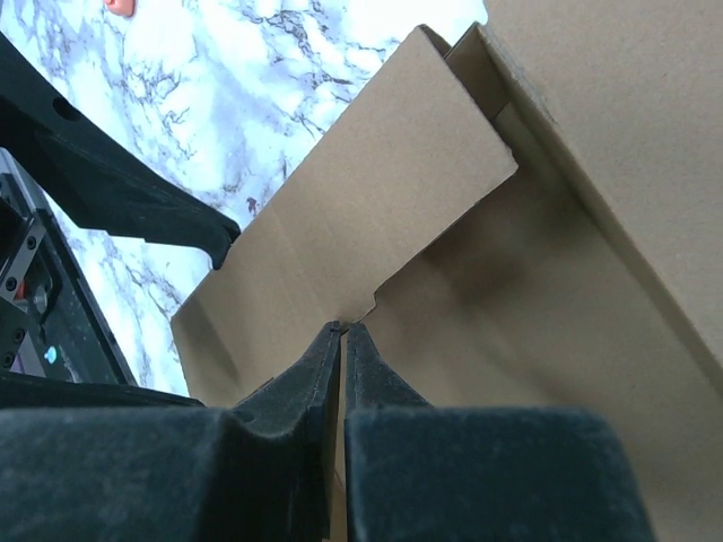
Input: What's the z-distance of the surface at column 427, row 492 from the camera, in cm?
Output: Approximately 2.9 centimeters
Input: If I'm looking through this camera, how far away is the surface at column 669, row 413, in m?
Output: Approximately 0.152 meters
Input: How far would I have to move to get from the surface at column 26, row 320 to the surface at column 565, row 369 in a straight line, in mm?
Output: Approximately 219 millimeters
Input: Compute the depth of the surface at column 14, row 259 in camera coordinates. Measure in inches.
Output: Approximately 7.3 inches
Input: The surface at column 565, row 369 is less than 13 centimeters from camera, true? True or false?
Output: False
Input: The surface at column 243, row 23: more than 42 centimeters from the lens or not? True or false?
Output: False
